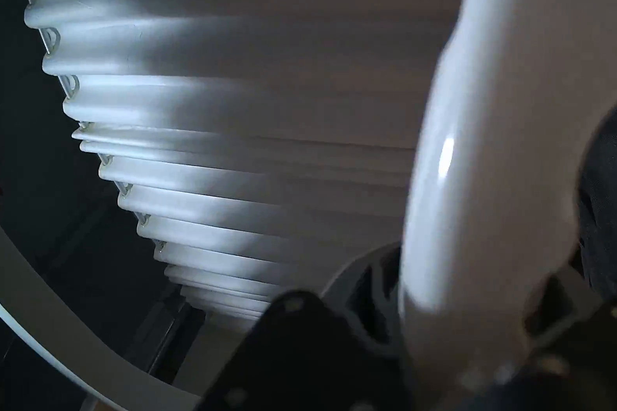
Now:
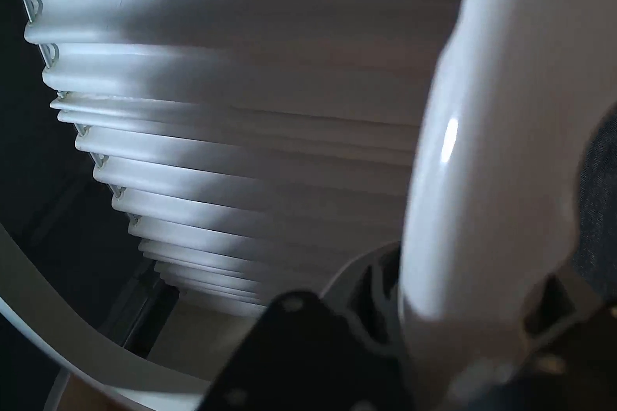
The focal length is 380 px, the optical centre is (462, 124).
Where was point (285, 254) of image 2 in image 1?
[310, 278]
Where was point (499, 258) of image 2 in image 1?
moved
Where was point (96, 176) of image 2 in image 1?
[120, 204]
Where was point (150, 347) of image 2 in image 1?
[176, 371]
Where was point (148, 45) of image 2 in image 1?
[168, 77]
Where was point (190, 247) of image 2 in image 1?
[216, 272]
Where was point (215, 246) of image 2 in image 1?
[241, 271]
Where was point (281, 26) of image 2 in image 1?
[302, 55]
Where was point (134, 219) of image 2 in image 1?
[159, 245]
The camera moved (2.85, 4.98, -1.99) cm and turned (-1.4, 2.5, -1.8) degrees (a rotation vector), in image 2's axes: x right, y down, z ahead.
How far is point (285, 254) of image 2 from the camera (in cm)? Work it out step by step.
Same point in image 1: (310, 278)
Lens distortion: too large to triangulate
Depth by eye ≈ 187.5 cm
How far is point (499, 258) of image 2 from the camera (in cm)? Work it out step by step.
Same point in image 1: it moved, so can't triangulate
Depth by eye ≈ 7.2 cm
